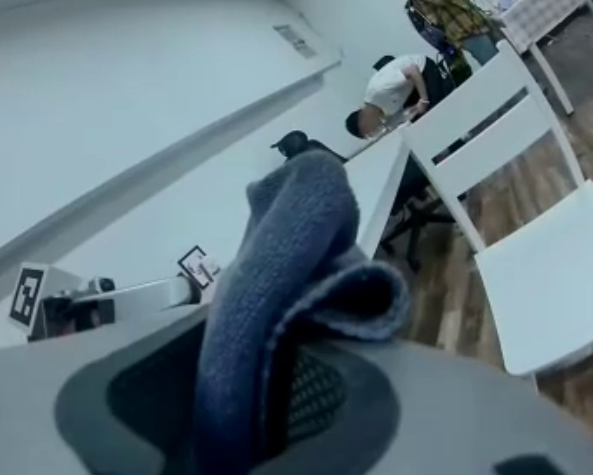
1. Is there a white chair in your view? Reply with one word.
Yes
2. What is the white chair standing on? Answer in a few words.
A wood-look floor
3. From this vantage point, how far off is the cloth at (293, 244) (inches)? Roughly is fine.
3
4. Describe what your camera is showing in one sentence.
A tilted view of a room shows a bluish-grey fabric item held up close in front of the camera, with a white chair, a white table, black-and-white square markers and people in the background.
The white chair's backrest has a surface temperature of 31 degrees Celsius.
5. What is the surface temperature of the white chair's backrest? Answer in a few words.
31 degrees Celsius
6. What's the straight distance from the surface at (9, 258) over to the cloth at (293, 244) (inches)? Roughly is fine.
54
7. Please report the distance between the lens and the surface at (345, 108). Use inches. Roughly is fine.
111
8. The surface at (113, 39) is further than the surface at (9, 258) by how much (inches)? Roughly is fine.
16
